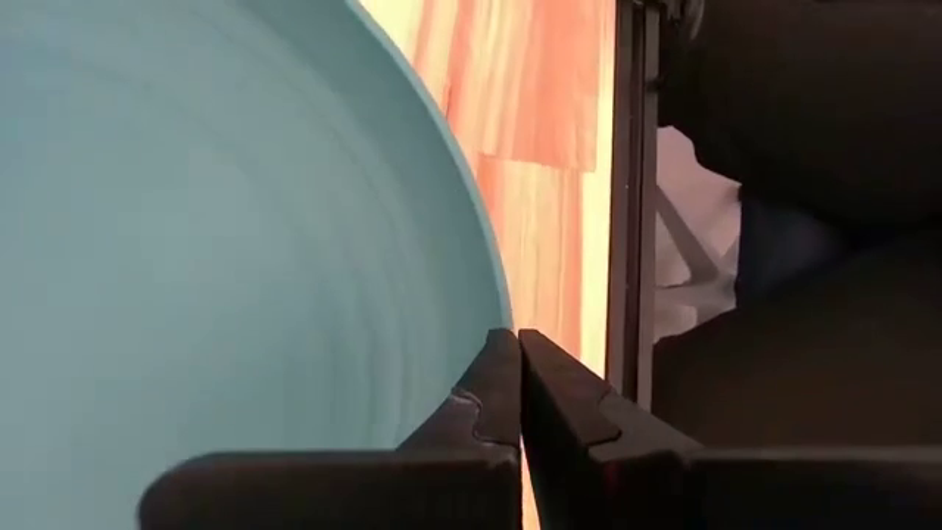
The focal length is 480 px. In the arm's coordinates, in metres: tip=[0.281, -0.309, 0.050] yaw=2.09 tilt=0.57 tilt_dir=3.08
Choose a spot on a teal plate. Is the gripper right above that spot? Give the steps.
Teal plate: at (253, 292)
Spot straight below the gripper: (451, 345)
Offset right in the image ~ -0.063 m
Offset up in the image ~ 0.017 m
Image right, in the arm's axes = (cos(yaw), sin(yaw)) = (cos(2.09), sin(2.09)) = (-0.496, 0.868)
Image up, in the arm's axes = (-sin(yaw), cos(yaw)) = (-0.868, -0.496)
Move = offset right * image right + offset up * image up = -0.063 * (-0.496, 0.868) + 0.017 * (-0.868, -0.496) = (0.016, -0.063) m
Goal = tip + move = (0.281, -0.309) + (0.016, -0.063) = (0.297, -0.372) m
Length of the move = sqrt(0.016**2 + (-0.063)**2) = 0.065 m
Lined up (within 0.02 m)? 0.065 >= 0.02, so no
